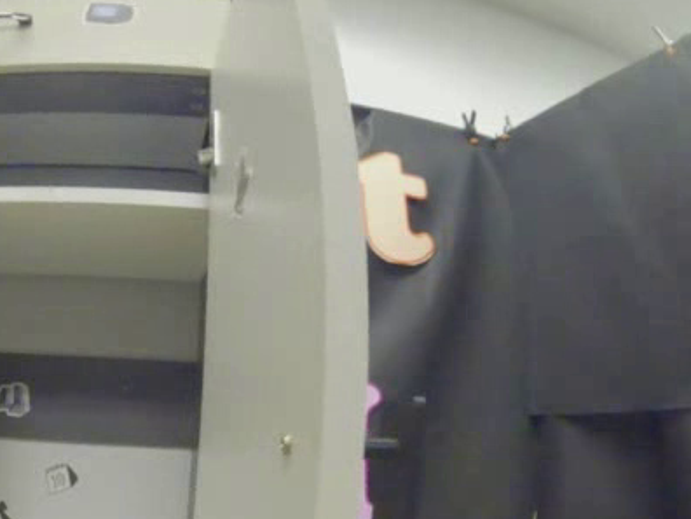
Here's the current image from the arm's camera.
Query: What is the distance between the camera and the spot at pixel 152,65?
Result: 18.9 in.
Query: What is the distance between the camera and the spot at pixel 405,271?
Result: 43.5 in.
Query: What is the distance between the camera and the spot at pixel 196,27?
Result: 20.2 in.
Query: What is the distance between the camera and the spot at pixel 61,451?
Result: 22.5 in.
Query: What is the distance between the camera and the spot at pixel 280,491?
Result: 7.5 in.
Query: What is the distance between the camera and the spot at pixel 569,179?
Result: 44.0 in.
